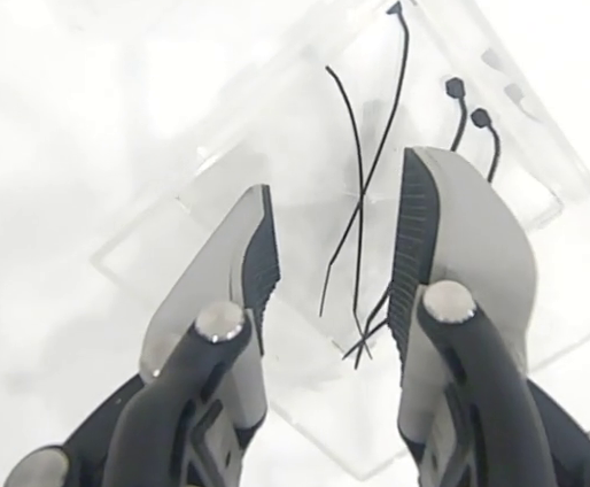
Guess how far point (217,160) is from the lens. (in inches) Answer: About 5.6 inches from the camera.
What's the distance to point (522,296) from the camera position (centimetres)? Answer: The depth is 8.9 centimetres.
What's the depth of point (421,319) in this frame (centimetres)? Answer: That's 8.5 centimetres.
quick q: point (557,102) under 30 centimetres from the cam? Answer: yes
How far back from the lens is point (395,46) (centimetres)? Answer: Looks like 12.7 centimetres.
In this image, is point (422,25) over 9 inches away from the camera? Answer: no
